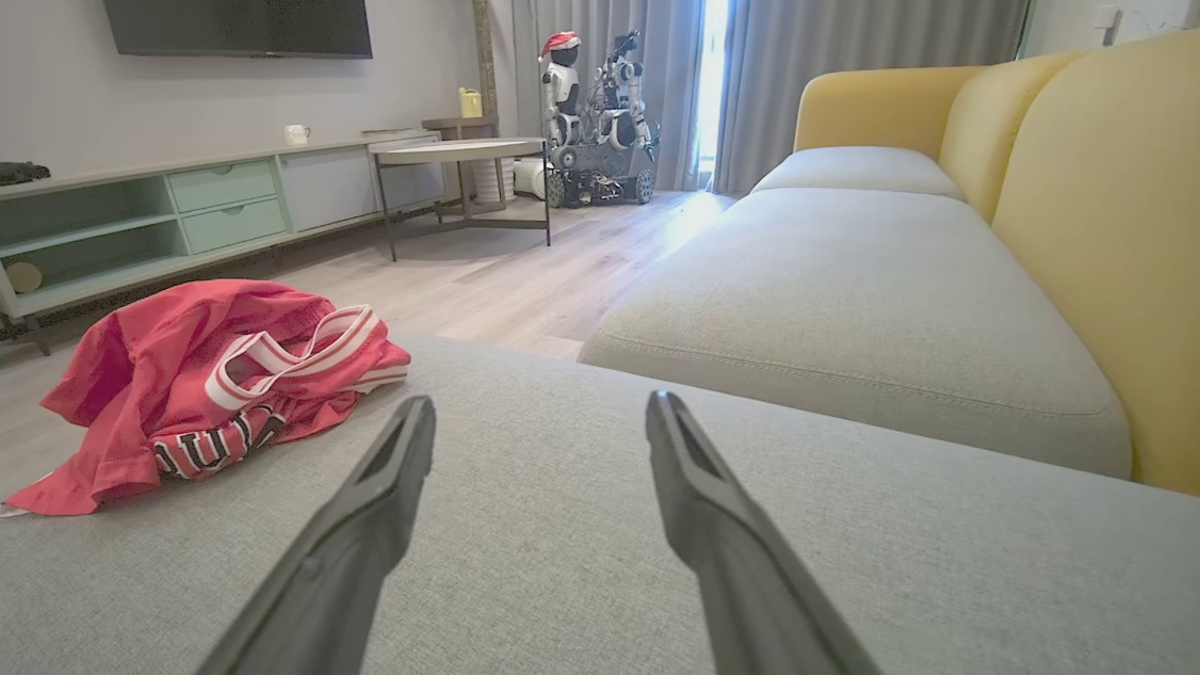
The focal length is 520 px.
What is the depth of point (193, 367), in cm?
37.6
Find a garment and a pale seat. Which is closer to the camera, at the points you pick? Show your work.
Garment: pixel (226, 367), depth ≈ 37.1 cm
Pale seat: pixel (865, 173), depth ≈ 162.2 cm
Depths: 37.1 < 162.2
Closer: garment
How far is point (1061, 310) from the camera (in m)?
0.685
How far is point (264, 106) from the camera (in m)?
2.381
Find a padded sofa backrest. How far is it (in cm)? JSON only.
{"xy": [1102, 223], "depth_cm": 63.1}
